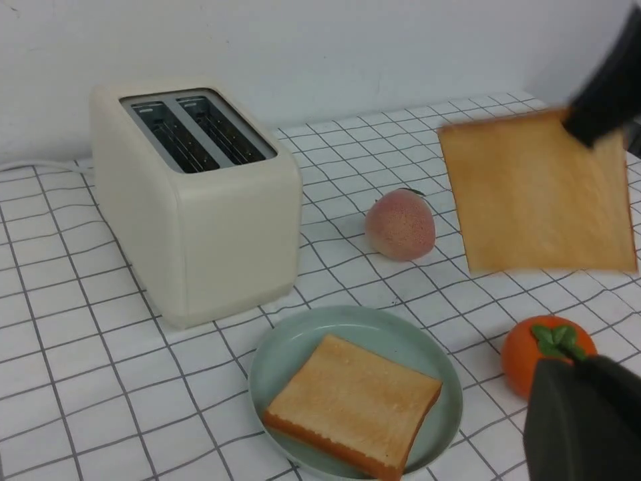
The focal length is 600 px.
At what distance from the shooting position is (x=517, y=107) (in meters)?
1.100

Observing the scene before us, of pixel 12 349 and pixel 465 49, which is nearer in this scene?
pixel 12 349

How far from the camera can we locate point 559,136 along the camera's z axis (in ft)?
1.336

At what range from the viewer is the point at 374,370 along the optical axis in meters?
0.519

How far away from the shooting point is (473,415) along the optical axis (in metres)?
0.524

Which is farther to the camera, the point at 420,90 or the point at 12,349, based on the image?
the point at 420,90

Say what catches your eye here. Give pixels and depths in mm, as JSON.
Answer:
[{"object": "peach", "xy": [400, 223], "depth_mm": 638}]

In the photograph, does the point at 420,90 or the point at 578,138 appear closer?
the point at 578,138

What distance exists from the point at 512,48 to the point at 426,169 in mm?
375

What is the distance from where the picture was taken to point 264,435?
1.586 feet

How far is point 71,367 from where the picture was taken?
51.7 cm

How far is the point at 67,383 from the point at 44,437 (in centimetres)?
5.3

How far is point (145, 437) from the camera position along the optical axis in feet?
1.543

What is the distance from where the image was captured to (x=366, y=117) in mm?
989

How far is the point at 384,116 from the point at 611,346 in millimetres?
532

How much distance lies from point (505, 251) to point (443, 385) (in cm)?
15.7

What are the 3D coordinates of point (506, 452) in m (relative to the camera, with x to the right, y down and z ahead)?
(0.155, 0.177, 0.497)

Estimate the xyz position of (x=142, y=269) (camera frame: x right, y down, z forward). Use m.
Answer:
(-0.164, 0.027, 0.563)
